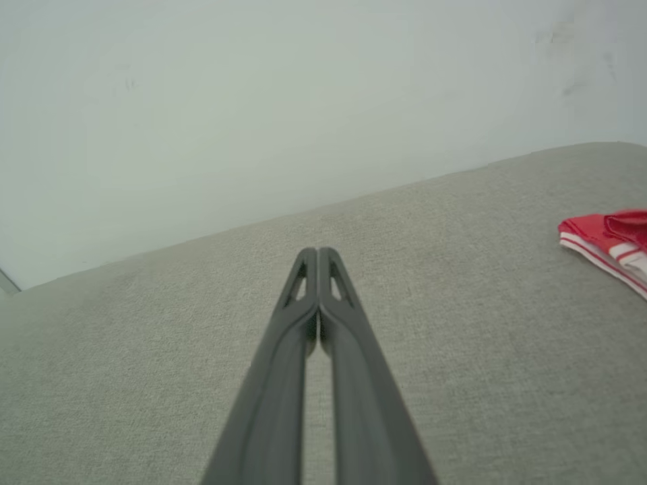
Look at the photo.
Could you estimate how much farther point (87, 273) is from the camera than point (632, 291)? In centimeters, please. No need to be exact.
33

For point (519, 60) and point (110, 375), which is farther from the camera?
point (519, 60)

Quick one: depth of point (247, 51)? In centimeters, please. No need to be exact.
56

